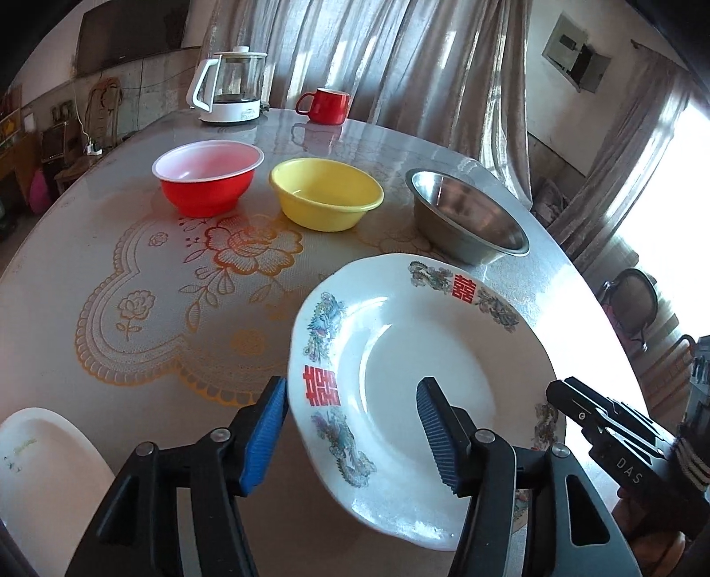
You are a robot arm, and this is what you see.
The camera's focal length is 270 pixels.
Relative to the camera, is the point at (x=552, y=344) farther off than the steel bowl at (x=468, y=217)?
No
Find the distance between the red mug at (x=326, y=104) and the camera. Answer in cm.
Approximately 48.5 cm
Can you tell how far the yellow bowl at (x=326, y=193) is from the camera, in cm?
Approximately 29.0 cm
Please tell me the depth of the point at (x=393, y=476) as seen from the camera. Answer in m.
Approximately 0.121 m
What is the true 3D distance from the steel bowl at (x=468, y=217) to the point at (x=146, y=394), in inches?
Approximately 15.3 in
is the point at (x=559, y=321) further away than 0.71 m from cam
No
